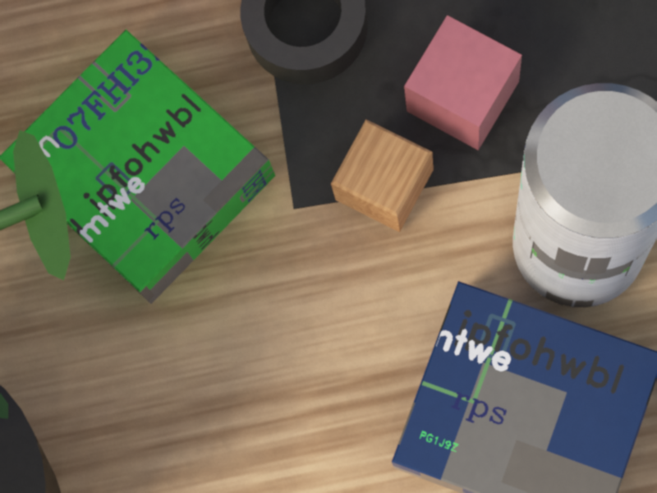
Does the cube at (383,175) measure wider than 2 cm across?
yes
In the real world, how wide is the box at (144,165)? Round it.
8 cm
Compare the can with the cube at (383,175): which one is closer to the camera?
the can
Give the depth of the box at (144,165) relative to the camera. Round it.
69 cm
